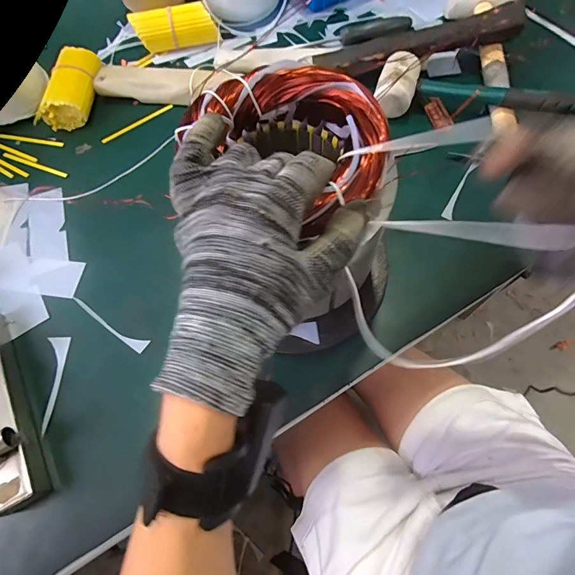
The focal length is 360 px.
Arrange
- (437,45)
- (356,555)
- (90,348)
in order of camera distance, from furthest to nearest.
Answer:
1. (437,45)
2. (356,555)
3. (90,348)

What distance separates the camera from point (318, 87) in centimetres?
24.2

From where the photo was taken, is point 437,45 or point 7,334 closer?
point 7,334

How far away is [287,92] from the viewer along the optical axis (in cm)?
25.2

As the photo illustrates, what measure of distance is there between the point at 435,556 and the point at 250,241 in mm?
360

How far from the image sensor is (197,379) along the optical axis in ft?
0.540

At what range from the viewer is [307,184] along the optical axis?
0.182m

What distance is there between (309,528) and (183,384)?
0.416 meters

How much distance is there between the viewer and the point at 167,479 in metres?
0.163

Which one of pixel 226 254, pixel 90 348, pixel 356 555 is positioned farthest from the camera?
pixel 356 555

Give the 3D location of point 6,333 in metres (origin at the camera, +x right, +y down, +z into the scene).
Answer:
(-0.300, 0.049, 0.381)

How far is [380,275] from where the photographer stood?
372mm

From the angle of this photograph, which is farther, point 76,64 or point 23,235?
point 76,64

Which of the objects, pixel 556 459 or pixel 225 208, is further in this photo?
pixel 556 459

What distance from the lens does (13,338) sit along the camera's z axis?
37.9 centimetres

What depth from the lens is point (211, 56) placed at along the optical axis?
1.748 ft

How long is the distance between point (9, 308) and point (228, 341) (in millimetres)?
358

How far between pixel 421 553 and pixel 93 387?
0.367m

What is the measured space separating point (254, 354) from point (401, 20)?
1.858ft

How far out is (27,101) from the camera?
0.496 m

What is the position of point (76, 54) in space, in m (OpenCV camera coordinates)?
(-0.293, -0.323, 0.496)

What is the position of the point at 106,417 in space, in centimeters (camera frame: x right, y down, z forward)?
(-17.6, 12.7, 34.9)

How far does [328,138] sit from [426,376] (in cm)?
43.3
